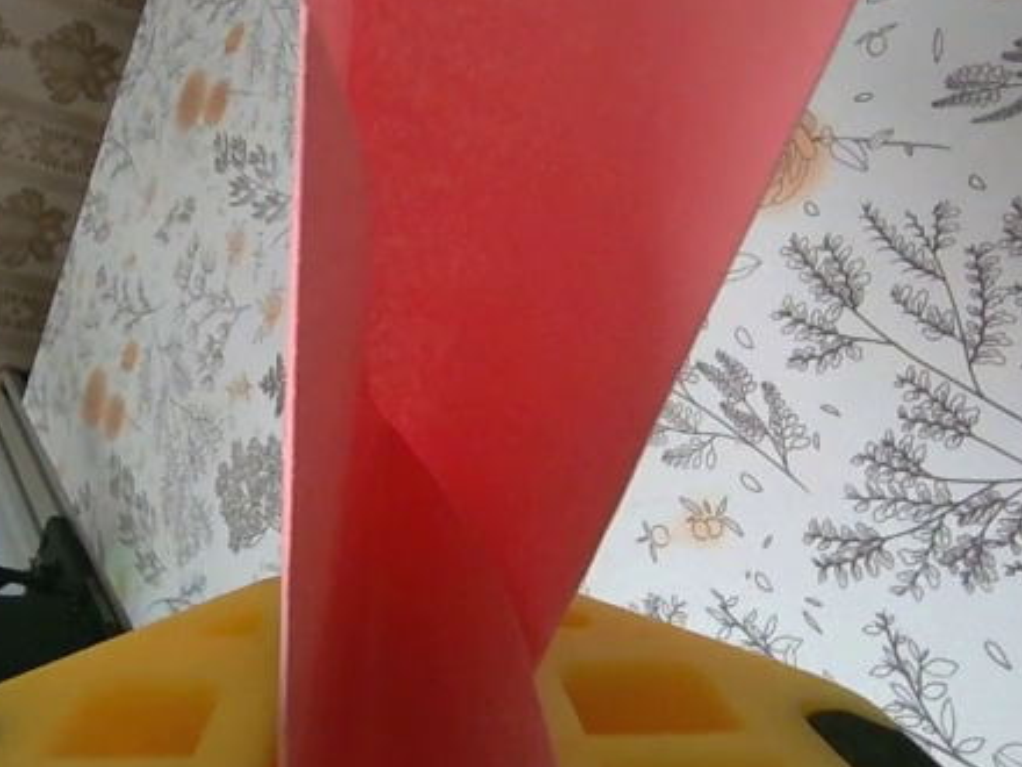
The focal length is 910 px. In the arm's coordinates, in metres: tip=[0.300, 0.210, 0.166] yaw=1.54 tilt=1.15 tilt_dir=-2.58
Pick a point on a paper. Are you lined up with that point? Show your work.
Paper: pixel (505, 89)
Where the gripper would land, going straight down: (983, 626)
Offset right in the image ~ 0.041 m (measured in the arm's xy plane; from this camera angle, the point appears left of the landing spot)
Offset up in the image ~ 0.033 m
Image right, in the arm's axes = (cos(yaw), sin(yaw)) = (cos(1.54), sin(1.54)) = (0.031, 1.000)
Image up, in the arm's axes = (-sin(yaw), cos(yaw)) = (-1.000, 0.031)
Move = offset right * image right + offset up * image up = 0.041 * (0.031, 1.000) + 0.033 * (-1.000, 0.031) = (-0.032, 0.042) m
Target = tip + move = (0.300, 0.210) + (-0.032, 0.042) = (0.268, 0.252) m
Length of the move = sqrt((-0.032)**2 + 0.042**2) = 0.053 m
Lined up (within 0.02 m)? 0.053 >= 0.02, so no
